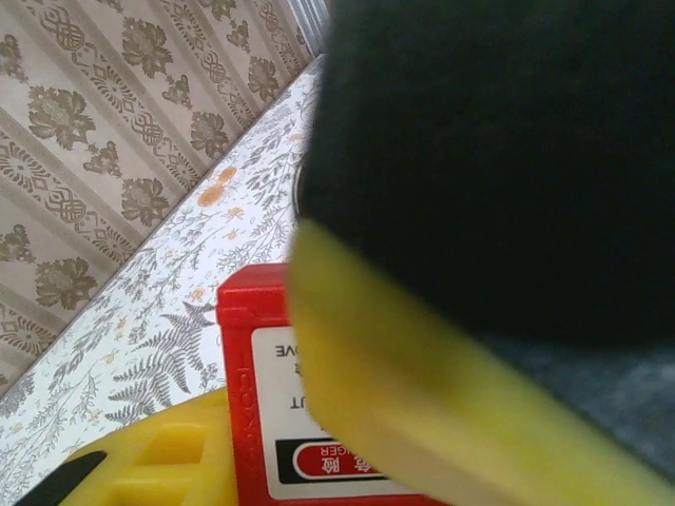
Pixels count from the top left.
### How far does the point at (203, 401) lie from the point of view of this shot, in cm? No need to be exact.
8 cm

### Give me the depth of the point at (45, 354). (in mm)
460 mm

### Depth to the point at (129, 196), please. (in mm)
541 mm

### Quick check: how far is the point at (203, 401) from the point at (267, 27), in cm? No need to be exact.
71 cm

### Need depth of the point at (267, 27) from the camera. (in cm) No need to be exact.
66 cm

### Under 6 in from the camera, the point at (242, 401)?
Yes

